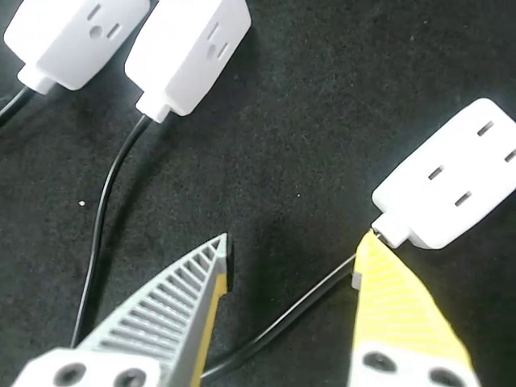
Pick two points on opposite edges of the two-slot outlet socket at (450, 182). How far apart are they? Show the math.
True size ≈ 3.1 cm
Endpoints: (418, 146), (482, 218)
Apparent size = √((482 - 418)² + (218 - 146)²) = 96 px
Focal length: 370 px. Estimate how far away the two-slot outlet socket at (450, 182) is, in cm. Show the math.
Depth = focal length · true size / apparent size = 370 · 3.1 / 96 = 11.9 cm
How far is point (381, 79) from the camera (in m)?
0.147
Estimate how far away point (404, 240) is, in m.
0.130
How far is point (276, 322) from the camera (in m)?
0.139
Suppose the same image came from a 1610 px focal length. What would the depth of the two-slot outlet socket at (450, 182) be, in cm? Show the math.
Depth = focal length · true size / apparent size = 1610 · 3.1 / 96 = 52.0 cm
